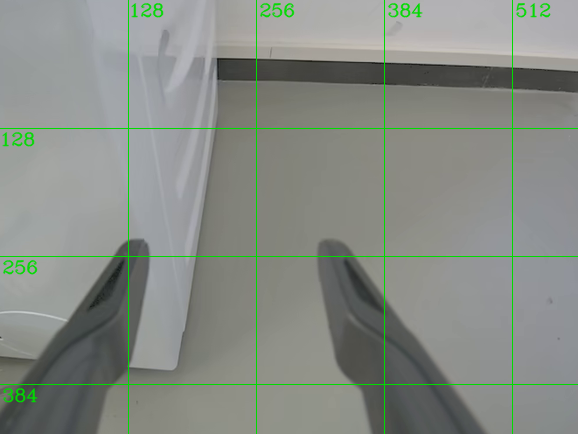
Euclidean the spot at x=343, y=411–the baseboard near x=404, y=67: 63.7 centimetres
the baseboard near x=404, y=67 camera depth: 84.0 centimetres
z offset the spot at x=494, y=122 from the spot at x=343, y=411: 36.1 centimetres
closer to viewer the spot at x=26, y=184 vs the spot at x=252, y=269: The spot at x=26, y=184
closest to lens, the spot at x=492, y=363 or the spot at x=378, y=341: The spot at x=378, y=341
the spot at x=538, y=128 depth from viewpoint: 80.9 centimetres
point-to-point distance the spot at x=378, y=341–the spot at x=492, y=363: 48.9 centimetres
